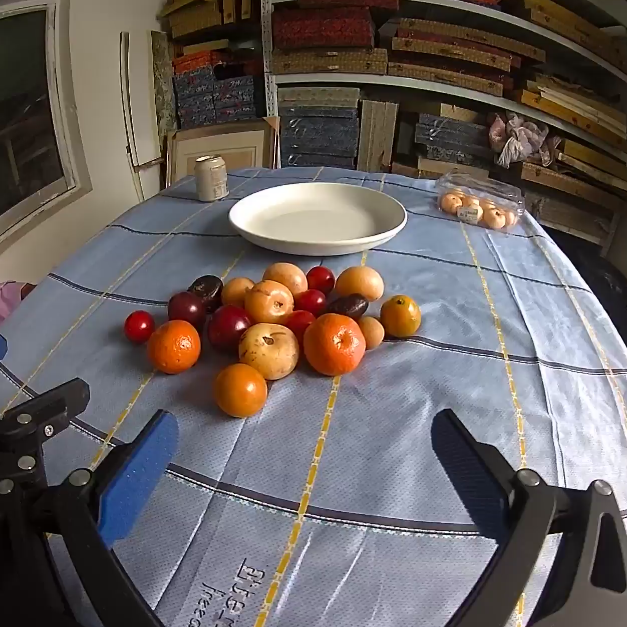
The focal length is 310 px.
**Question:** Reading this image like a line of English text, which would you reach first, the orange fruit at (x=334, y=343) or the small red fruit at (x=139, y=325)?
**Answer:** The small red fruit

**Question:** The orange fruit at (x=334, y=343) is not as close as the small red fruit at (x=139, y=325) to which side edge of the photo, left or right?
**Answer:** Left

